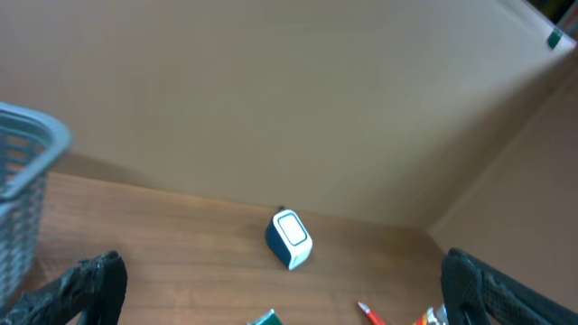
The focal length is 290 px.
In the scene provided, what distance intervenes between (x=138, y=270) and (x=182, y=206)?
0.218 meters

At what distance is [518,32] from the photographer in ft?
2.448

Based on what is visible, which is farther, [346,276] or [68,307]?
[346,276]

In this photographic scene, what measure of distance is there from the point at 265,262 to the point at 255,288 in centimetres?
8.5

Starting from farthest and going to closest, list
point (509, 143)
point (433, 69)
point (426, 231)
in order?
point (426, 231)
point (509, 143)
point (433, 69)

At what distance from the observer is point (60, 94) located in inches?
23.77

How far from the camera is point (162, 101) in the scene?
2.146 ft

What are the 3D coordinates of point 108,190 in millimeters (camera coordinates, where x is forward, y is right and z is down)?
(721, -449, 69)

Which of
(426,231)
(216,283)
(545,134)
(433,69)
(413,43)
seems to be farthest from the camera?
(426,231)

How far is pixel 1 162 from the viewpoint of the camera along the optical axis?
39.8cm

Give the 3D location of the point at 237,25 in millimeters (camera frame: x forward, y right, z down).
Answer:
(595, -106, -280)

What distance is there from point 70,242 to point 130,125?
0.272m

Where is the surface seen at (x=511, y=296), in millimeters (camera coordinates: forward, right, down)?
(66, 51, 30)

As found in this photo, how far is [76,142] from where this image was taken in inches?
26.35

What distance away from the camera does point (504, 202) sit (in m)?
0.958

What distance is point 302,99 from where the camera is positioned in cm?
72.2

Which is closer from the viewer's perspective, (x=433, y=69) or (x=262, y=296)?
(x=262, y=296)

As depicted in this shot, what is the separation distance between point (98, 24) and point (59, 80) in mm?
149

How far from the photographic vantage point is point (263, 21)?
59.9cm

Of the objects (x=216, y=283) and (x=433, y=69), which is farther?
(x=433, y=69)

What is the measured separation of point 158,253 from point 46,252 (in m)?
0.194

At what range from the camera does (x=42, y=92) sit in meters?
0.595

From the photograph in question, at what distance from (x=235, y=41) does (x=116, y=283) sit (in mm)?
601
